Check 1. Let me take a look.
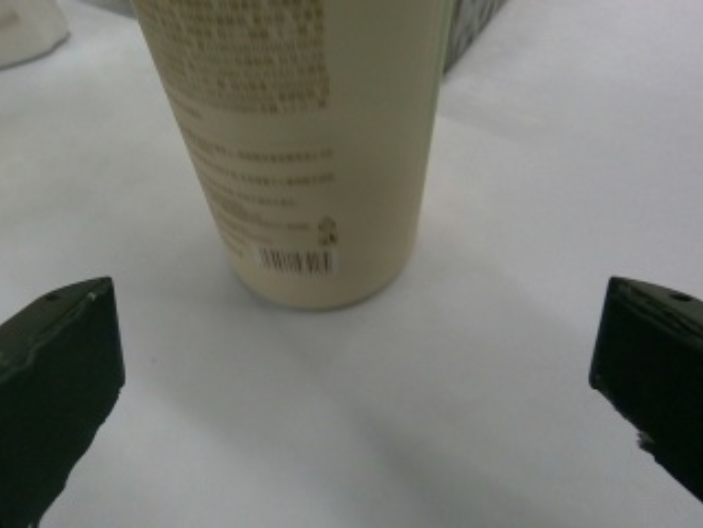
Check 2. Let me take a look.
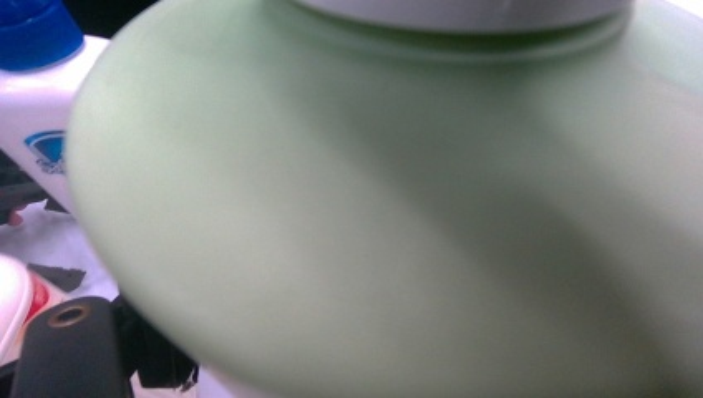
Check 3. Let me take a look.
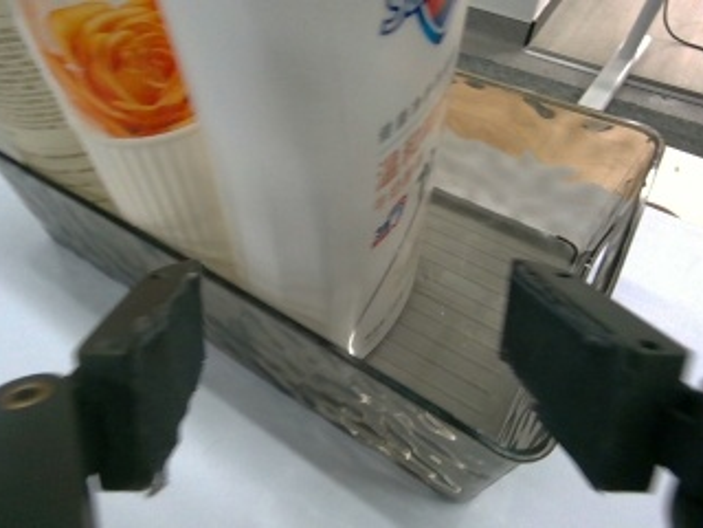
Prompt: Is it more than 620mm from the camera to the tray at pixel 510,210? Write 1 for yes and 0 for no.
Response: 0

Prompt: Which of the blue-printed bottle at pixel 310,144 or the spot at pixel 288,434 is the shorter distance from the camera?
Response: The blue-printed bottle at pixel 310,144

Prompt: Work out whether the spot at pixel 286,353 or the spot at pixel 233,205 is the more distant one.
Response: The spot at pixel 286,353

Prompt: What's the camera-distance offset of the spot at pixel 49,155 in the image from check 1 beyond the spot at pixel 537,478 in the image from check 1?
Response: 86mm

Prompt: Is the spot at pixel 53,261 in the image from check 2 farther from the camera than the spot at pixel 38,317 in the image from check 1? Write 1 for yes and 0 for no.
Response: 1

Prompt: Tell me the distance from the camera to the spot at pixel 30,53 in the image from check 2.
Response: 155mm

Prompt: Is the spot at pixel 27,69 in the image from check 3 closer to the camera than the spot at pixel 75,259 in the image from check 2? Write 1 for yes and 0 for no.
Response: 1

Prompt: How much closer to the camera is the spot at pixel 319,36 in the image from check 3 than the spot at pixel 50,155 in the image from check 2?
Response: 87mm

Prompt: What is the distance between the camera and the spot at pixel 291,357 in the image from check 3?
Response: 169mm

